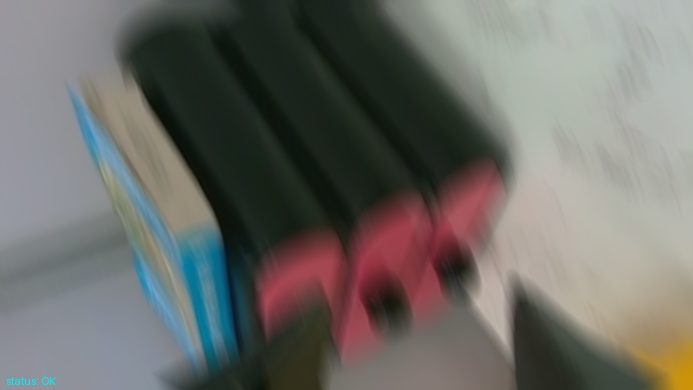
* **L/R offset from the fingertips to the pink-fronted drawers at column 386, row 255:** 0.021 meters left
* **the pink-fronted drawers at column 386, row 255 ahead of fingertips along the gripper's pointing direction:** 0.145 meters
